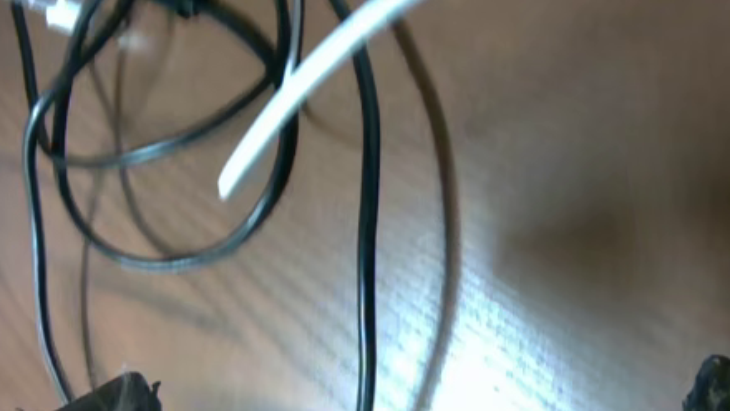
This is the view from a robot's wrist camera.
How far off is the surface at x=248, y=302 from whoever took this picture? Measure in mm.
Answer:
195 mm
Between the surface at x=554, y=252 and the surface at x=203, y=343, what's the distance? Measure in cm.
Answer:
13.6 cm
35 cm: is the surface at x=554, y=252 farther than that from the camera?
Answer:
no
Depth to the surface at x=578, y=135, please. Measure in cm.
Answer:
13.7 cm
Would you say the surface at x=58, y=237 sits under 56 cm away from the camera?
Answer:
yes
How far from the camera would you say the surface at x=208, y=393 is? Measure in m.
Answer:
0.205 m
